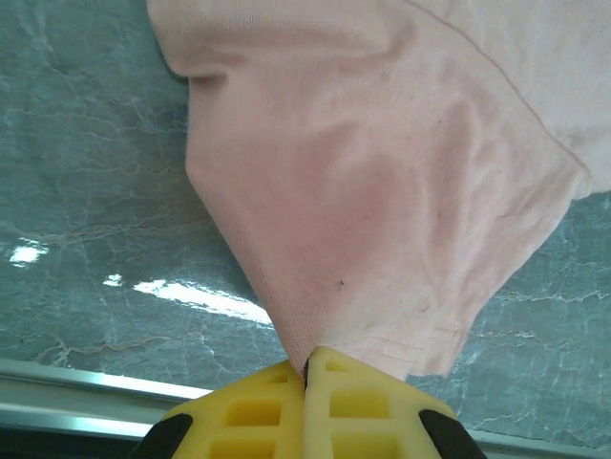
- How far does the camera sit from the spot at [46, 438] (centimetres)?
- 15.1 centimeters
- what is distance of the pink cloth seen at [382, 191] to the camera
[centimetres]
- 16.5 centimeters
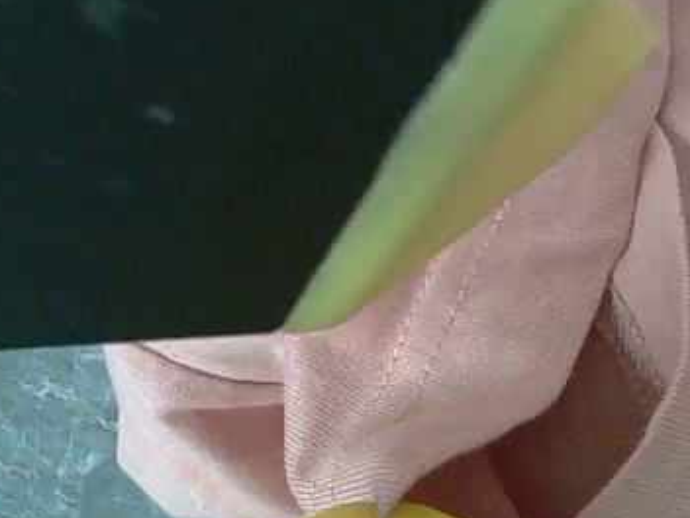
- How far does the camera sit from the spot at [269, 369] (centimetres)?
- 12.2 centimeters
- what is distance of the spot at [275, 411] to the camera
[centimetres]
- 12.9 centimeters
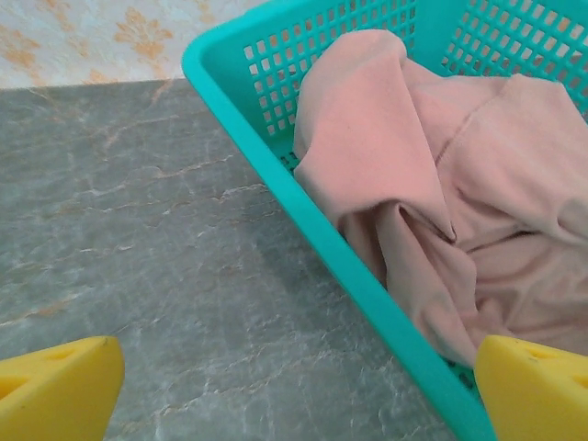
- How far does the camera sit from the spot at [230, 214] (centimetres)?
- 29.4 centimeters
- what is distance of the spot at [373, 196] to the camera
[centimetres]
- 17.0 centimeters
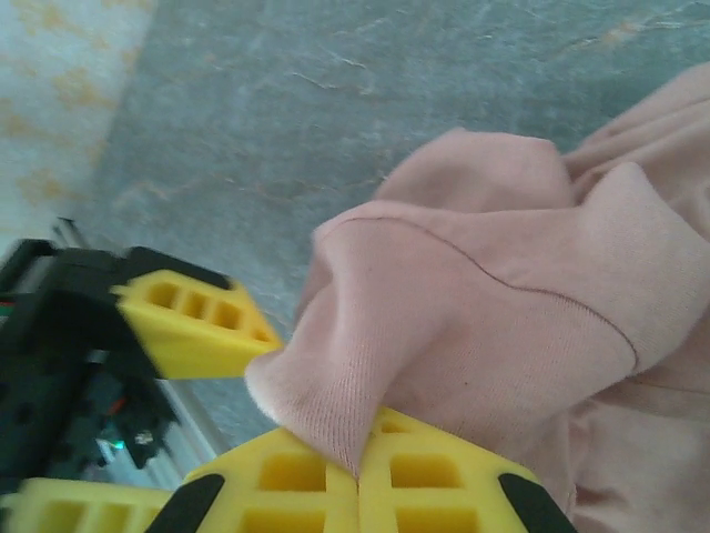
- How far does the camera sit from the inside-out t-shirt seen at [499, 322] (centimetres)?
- 12.5 centimeters
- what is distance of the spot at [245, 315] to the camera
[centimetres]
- 16.2 centimeters
